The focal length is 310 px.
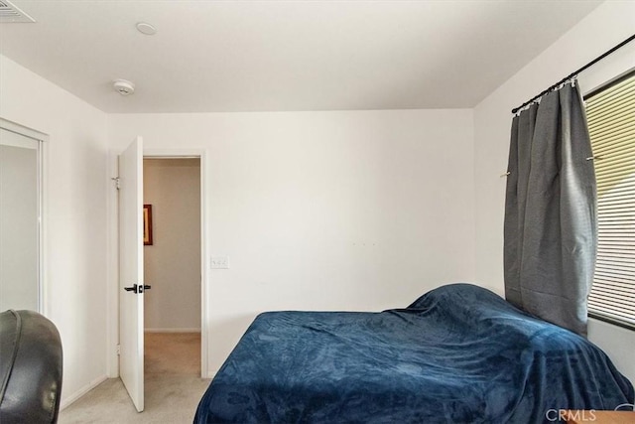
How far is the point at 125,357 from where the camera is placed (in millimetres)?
2695

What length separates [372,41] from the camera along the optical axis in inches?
71.9

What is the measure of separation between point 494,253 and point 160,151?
3.13 meters

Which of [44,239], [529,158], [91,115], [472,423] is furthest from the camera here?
[91,115]

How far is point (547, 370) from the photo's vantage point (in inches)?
56.9

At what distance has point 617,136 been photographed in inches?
60.0

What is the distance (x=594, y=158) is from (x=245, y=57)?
2058mm

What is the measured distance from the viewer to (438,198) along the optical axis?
2.90 metres

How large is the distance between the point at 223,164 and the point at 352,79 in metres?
1.43

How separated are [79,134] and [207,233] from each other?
1.35 m

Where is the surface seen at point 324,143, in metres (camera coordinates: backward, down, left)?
(-2.93, -0.65, -0.07)

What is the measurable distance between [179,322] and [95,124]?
2739 mm

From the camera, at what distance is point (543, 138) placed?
5.84 feet

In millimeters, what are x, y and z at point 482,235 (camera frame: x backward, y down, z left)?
(-2729, 211, -1462)

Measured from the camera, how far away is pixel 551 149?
5.64ft

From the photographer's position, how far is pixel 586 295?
1536 millimetres

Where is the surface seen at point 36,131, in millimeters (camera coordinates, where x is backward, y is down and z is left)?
(-2229, -581, 2033)

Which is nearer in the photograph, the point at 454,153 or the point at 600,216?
the point at 600,216

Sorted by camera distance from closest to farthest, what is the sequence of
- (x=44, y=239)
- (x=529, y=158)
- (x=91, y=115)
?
(x=529, y=158) < (x=44, y=239) < (x=91, y=115)

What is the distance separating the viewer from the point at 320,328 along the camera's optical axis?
225cm

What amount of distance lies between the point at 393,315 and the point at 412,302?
18.0 inches

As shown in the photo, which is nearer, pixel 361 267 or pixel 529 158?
pixel 529 158
